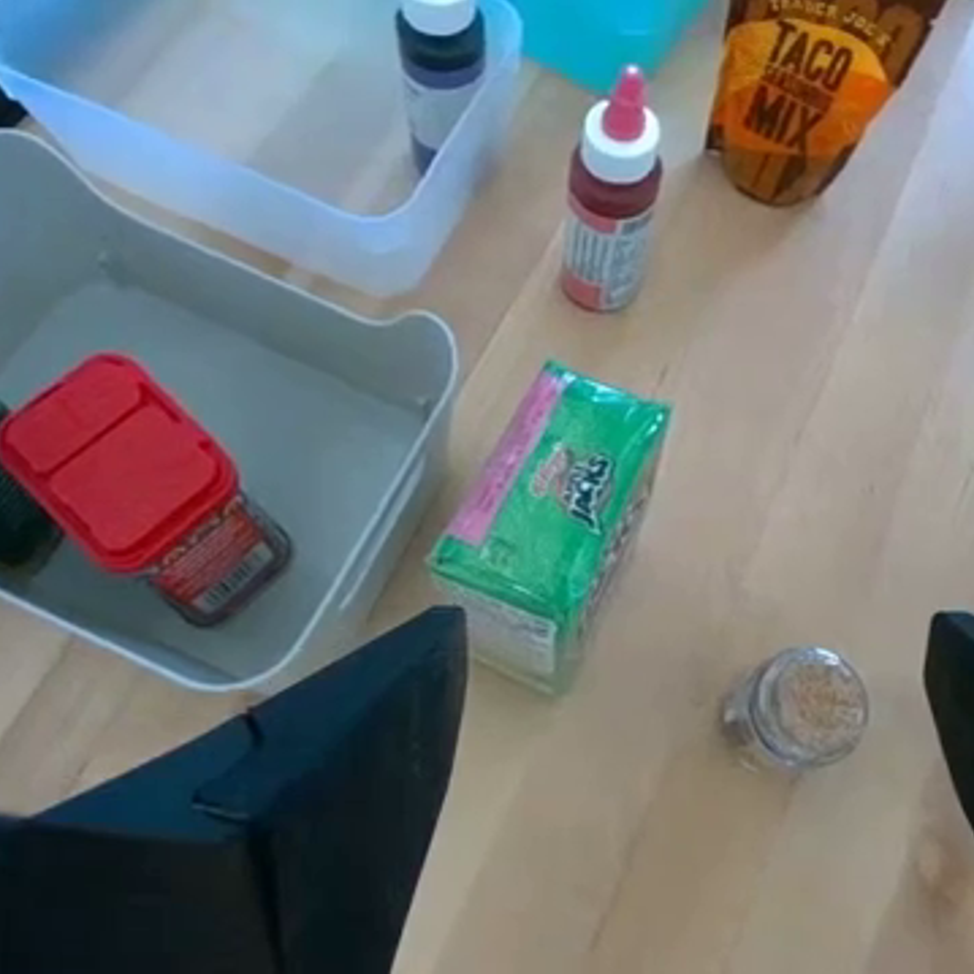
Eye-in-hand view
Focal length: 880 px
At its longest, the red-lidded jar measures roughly 9.7 cm.
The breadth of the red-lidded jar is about 4.6 cm.
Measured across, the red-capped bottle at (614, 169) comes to 3.2 cm.
